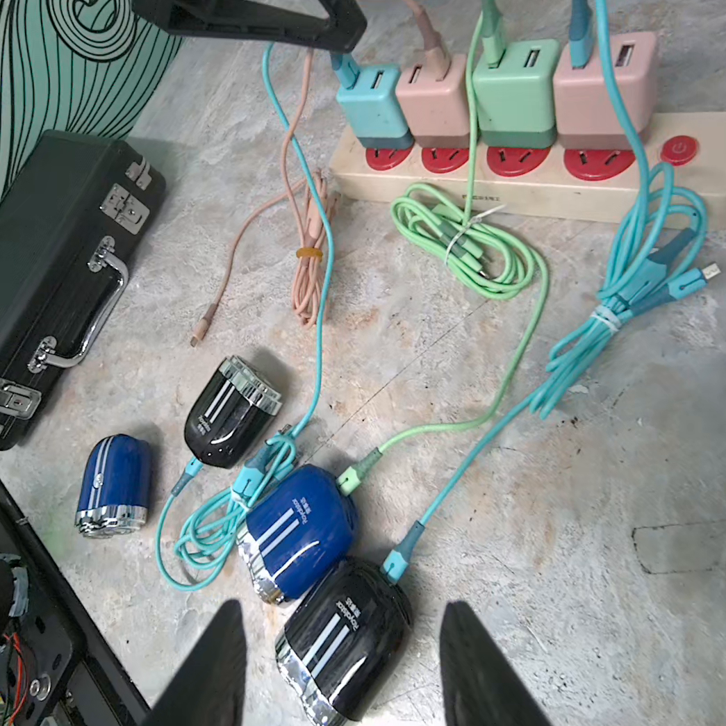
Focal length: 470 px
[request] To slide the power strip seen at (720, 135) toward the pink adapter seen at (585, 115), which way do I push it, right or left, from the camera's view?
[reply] left
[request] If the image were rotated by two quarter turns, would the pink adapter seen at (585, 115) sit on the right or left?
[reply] left
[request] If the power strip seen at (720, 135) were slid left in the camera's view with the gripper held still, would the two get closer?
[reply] yes
